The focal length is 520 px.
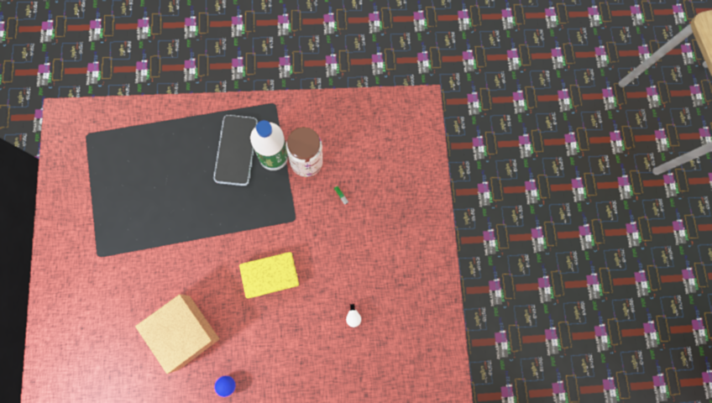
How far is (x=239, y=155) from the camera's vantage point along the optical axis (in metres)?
1.132

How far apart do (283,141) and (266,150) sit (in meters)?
0.041

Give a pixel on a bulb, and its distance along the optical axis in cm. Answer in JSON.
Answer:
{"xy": [353, 316], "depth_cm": 104.9}

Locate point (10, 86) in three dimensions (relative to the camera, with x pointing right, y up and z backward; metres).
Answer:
(-1.320, 0.438, -1.977)

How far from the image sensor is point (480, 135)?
79.77 inches

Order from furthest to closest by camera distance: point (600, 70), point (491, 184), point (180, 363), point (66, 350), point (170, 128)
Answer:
point (600, 70) > point (491, 184) > point (170, 128) > point (66, 350) > point (180, 363)

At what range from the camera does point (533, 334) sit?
1.868m

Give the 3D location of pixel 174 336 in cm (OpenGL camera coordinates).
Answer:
(-34.4, -25.5, -97.9)

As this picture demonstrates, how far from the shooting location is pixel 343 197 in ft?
3.678

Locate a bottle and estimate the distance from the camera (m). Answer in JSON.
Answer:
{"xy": [269, 145], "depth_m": 1.006}

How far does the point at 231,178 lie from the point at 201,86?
1034mm

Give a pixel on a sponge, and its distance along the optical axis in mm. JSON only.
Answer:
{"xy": [269, 274], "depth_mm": 1063}

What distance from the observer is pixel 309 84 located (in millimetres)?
2038

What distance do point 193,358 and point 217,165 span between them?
1.316 ft

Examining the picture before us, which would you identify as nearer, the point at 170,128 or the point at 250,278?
the point at 250,278

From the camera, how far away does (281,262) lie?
107.0cm

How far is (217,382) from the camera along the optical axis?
1.006 m

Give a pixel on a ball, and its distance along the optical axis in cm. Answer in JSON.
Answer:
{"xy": [225, 386], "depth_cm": 99.8}

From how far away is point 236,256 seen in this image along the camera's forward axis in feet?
3.584

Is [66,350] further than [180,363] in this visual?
Yes

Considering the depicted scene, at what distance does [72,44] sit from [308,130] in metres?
1.507
